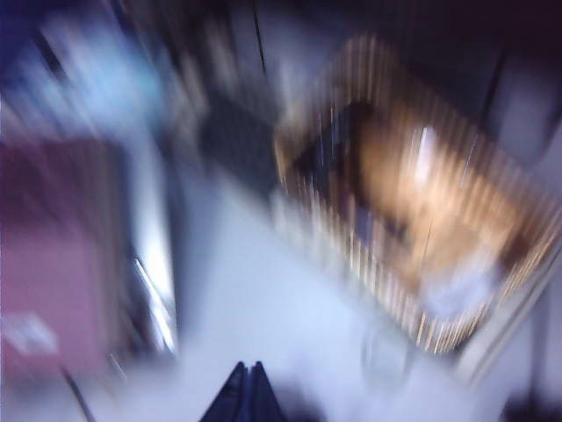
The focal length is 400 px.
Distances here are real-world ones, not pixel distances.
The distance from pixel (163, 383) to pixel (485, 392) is 30.3 cm.
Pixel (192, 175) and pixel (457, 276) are 31.9 cm apart.
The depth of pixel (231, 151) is 44.8 cm.
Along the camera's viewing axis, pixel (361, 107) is 38.1 cm out.
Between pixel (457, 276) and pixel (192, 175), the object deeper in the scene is pixel (192, 175).
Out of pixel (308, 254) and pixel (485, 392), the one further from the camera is pixel (308, 254).
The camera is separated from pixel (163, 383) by 40.7 cm.
